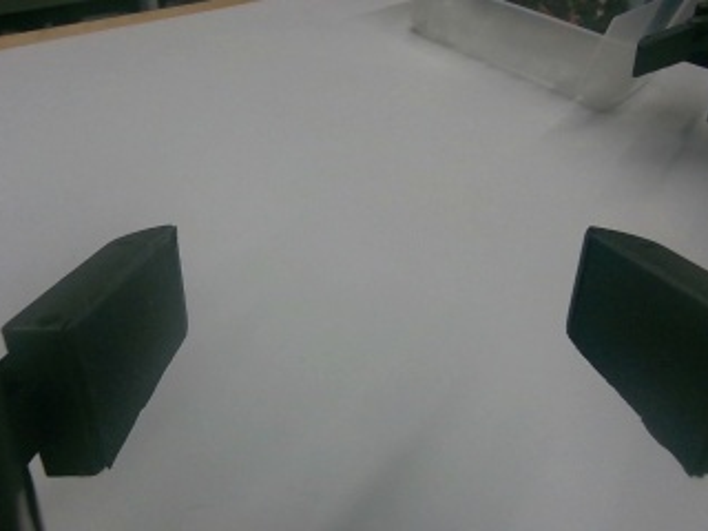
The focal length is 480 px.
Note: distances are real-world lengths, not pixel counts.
Input: How far is the spot at x=594, y=233 away from the spot at x=9, y=397? Say it as you would aloud.
Output: ninety-eight millimetres
Input: What depth would a depth sensor at the camera report for the spot at x=169, y=158? Say it as you would aloud.
Output: two hundred seventy millimetres
Input: Of the spot at x=594, y=233 and the spot at x=319, y=450, which sits deeper in the scene?
Output: the spot at x=319, y=450
